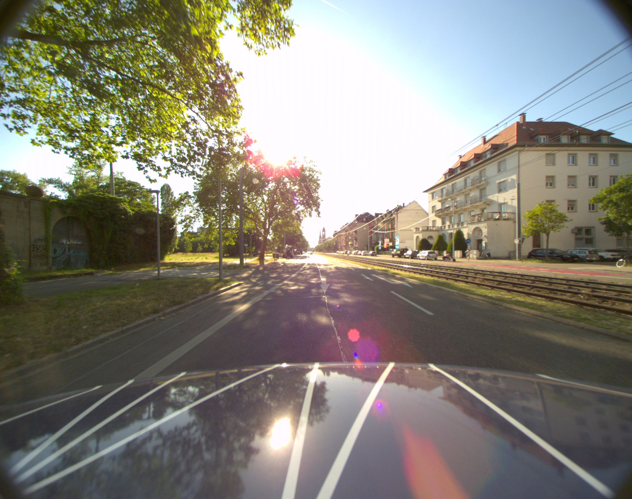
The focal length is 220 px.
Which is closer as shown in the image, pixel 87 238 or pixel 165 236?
pixel 87 238

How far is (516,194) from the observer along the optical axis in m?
31.9

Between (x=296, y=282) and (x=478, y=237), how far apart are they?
34280 millimetres

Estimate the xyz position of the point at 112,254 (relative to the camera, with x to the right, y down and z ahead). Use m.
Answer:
(-17.00, 0.25, 18.41)

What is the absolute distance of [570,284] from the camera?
9669 mm

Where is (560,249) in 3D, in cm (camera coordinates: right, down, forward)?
(3517, -34, 3213)

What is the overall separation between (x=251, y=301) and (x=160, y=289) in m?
4.24

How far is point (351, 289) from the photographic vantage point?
9.45 metres

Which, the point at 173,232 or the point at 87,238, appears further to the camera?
the point at 173,232

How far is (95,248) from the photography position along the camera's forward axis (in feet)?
56.9

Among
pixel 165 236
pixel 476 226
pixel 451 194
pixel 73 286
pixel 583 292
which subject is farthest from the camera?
pixel 451 194

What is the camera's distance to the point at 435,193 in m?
52.5

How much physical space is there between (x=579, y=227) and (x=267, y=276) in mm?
45330

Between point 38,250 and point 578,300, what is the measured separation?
2613 cm

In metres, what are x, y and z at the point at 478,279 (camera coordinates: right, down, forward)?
(7.97, 1.36, 10.96)

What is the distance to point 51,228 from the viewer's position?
14.4 m

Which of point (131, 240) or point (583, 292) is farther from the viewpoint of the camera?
point (131, 240)

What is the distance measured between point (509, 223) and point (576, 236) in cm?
1007

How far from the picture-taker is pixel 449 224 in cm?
4709

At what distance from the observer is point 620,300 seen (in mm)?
6600

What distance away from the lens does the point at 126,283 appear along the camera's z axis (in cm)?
1133

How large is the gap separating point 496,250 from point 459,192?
15607 millimetres

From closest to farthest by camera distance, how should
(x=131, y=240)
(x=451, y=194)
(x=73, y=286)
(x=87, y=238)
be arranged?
(x=73, y=286) < (x=87, y=238) < (x=131, y=240) < (x=451, y=194)
